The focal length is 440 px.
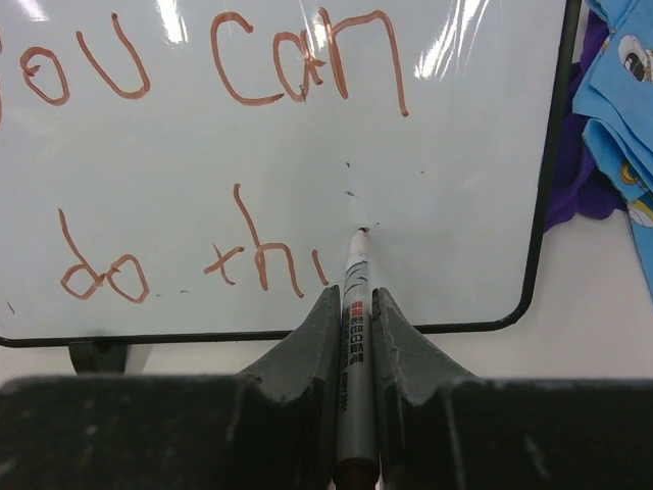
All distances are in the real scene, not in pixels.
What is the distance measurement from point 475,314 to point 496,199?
0.226 feet

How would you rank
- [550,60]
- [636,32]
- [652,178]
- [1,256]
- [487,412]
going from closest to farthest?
[487,412] → [550,60] → [1,256] → [652,178] → [636,32]

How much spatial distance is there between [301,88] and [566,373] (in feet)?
0.71

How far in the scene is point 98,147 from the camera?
20.4 centimetres

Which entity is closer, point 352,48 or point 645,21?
point 352,48

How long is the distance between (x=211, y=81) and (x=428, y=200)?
10.9cm

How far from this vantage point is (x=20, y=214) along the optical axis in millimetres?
221

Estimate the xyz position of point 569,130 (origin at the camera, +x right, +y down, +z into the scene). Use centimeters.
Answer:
(15.3, -7.2, 26.5)

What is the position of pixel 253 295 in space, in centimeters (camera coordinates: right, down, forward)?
(-3.8, 2.7, 23.6)

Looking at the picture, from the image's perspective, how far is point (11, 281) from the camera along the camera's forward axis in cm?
23.9

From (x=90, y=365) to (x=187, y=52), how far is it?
174mm

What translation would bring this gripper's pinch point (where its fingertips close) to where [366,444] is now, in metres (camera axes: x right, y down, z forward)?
(-0.003, 0.018, -0.071)

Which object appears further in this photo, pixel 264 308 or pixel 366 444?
pixel 264 308

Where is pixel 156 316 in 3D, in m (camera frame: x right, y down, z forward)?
(-0.091, 0.039, 0.245)

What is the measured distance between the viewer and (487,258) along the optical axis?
22.2cm

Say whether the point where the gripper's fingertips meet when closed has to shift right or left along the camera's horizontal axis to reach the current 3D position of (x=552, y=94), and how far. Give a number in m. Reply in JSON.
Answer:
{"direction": "right", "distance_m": 0.088}

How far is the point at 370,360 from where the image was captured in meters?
0.10

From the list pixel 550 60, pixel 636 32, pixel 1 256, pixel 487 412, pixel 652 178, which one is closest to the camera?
pixel 487 412

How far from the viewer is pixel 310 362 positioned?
0.09 metres

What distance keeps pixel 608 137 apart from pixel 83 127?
29.3cm

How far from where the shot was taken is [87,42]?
0.18 metres

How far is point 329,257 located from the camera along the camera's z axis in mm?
224

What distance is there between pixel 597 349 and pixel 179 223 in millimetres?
249

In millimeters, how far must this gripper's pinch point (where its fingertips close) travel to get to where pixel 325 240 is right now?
74

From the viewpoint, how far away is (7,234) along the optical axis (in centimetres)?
22.5

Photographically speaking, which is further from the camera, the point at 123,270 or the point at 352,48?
the point at 123,270

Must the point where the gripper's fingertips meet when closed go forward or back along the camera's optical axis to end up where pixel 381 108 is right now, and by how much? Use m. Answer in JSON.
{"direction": "forward", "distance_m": 0.040}
